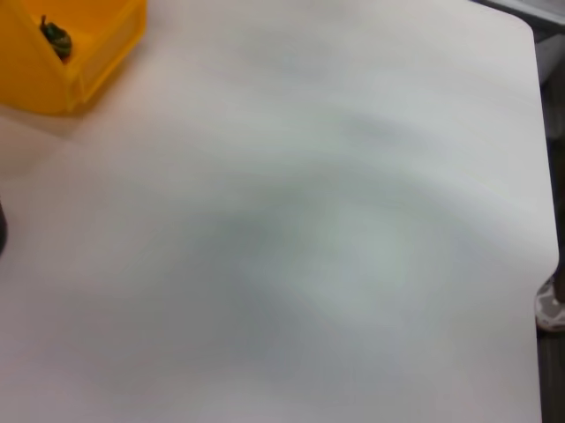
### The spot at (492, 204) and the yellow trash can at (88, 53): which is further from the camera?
The spot at (492, 204).

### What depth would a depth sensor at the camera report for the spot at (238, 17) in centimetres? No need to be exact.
57 cm.

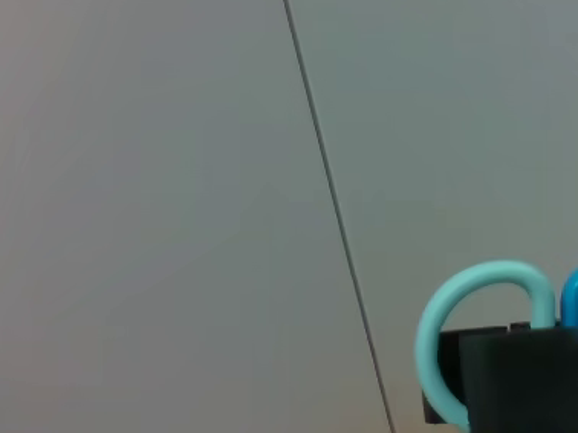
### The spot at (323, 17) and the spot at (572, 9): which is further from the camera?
The spot at (572, 9).

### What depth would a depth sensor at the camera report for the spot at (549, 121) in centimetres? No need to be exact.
61 cm.

